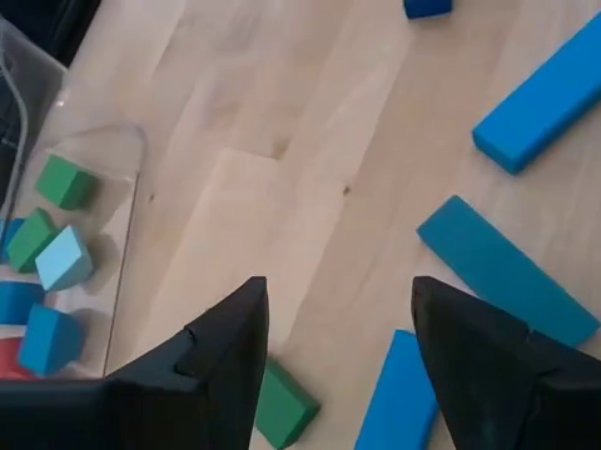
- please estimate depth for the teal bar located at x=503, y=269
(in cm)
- About 16.4 centimeters from the camera.
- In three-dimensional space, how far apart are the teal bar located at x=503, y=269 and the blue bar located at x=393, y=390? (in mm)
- 67 millimeters or so.
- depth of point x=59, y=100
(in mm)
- Around 357 millimeters.
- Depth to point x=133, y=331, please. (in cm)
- Point x=133, y=331 sits about 25.2 centimeters away.
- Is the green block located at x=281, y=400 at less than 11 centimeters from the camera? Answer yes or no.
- no
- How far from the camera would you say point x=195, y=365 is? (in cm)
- Point x=195, y=365 sits about 6.1 centimeters away.
